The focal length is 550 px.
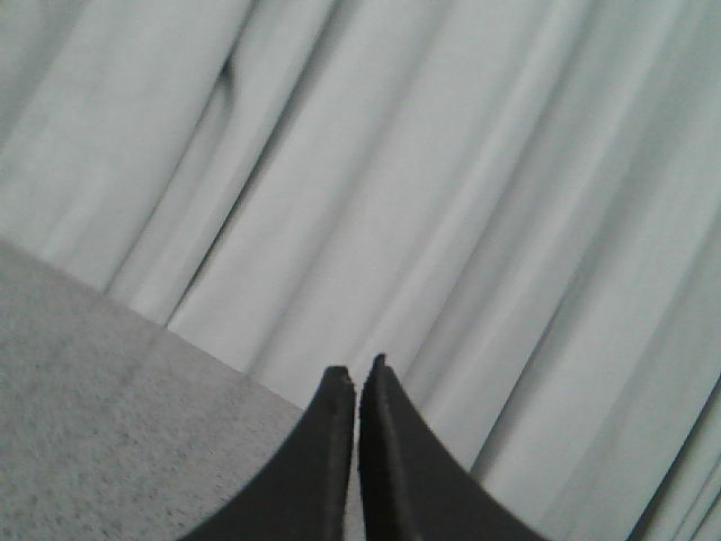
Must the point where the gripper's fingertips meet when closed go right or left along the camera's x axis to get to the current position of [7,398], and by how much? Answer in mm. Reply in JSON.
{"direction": "left", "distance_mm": 224}

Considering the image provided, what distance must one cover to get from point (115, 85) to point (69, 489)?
39.3 cm

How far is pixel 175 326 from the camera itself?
0.594m

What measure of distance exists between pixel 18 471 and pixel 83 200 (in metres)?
0.320

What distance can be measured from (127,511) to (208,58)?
420 mm

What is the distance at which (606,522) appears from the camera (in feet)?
2.300

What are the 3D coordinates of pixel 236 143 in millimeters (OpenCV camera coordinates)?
(-129, -107, 573)

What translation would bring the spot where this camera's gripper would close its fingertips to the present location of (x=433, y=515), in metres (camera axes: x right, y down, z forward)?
(0.009, -0.002, -0.051)

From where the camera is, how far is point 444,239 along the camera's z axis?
24.29 inches

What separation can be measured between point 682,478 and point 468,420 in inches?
11.50

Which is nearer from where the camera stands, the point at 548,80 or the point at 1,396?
the point at 1,396

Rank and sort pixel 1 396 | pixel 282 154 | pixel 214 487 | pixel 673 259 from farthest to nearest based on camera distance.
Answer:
pixel 673 259 > pixel 282 154 > pixel 214 487 > pixel 1 396

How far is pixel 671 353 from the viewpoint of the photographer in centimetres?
67.9

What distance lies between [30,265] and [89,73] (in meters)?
0.200

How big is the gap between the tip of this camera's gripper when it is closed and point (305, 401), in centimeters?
53.6

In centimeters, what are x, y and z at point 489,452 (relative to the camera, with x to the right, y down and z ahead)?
(15.6, 24.9, 68.1)

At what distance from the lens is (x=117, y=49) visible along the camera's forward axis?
555 mm

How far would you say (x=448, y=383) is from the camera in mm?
648

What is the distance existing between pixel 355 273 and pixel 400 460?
544 millimetres

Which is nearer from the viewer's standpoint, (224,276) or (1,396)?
(1,396)

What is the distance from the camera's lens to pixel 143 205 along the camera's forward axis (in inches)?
22.39

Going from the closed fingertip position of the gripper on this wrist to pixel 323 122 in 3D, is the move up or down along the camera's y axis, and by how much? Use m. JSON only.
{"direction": "up", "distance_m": 0.167}

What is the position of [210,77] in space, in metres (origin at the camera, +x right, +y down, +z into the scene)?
(-0.153, -0.174, 0.568)

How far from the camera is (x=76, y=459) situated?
0.339m

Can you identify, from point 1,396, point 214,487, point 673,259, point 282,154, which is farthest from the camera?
point 673,259

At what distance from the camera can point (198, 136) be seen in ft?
1.906

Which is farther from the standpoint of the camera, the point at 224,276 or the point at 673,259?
the point at 673,259
